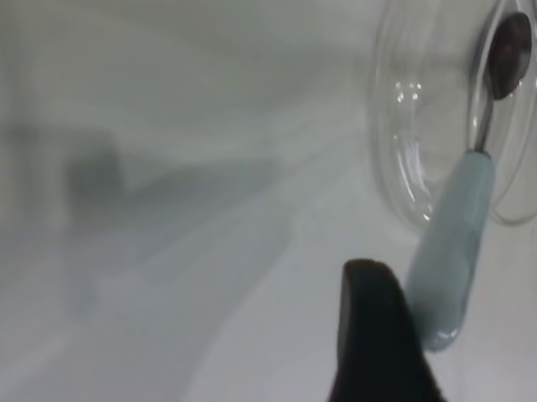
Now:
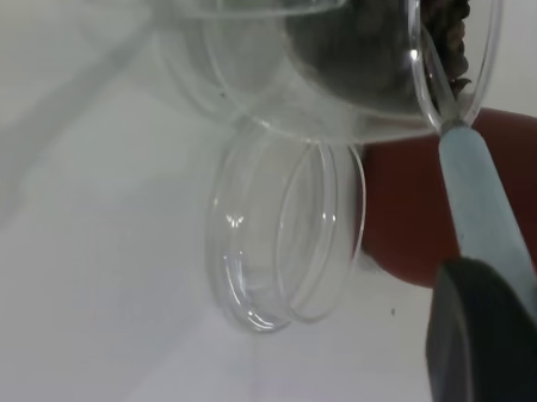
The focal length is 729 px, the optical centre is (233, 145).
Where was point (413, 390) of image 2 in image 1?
out of view
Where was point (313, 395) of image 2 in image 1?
[506, 316]
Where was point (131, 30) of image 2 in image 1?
out of view
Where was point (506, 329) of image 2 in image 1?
on the gripper
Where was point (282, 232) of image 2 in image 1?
[478, 101]
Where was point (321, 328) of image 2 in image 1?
[518, 235]
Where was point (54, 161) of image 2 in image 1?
out of view
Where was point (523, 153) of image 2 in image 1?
out of view
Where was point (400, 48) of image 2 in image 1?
out of view
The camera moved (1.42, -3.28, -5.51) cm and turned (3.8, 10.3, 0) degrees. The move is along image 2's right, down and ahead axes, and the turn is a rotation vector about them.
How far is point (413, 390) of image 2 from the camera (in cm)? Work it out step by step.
In image 1: out of view, so can't triangulate
Depth ≈ 45.7 cm
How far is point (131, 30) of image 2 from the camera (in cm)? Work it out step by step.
In image 1: out of view, so can't triangulate
Depth ≈ 20.7 cm
